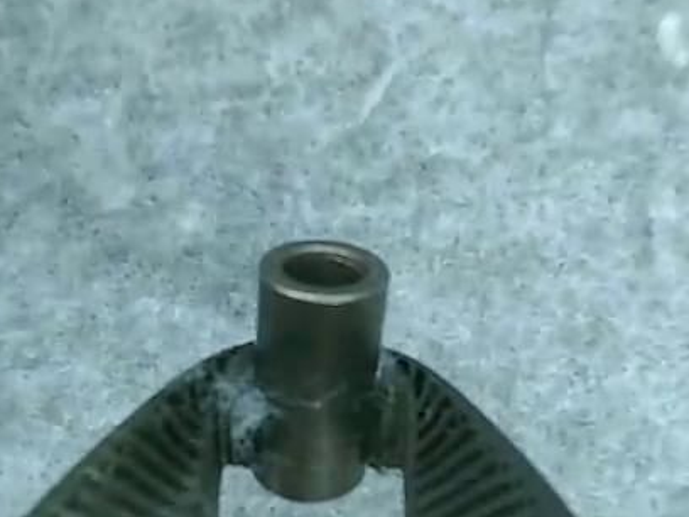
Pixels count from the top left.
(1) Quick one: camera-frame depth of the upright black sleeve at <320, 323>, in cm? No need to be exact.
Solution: 10
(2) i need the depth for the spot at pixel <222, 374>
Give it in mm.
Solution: 110
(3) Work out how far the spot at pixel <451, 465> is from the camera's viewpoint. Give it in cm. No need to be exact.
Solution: 10
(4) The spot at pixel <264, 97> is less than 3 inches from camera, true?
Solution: no
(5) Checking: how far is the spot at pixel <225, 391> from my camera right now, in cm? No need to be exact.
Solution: 11
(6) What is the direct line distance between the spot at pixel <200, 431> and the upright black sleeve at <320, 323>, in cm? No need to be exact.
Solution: 2
